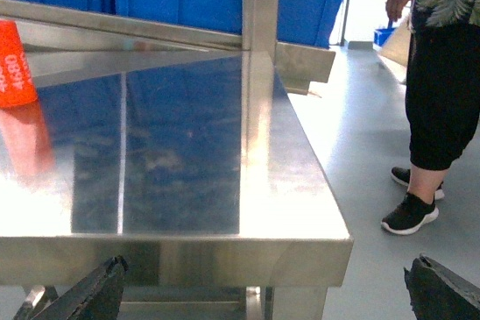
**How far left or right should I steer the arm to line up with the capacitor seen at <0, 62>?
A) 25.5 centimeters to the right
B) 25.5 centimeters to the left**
B

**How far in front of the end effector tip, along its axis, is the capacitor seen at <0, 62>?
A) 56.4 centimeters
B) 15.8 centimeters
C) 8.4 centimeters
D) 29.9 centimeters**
D

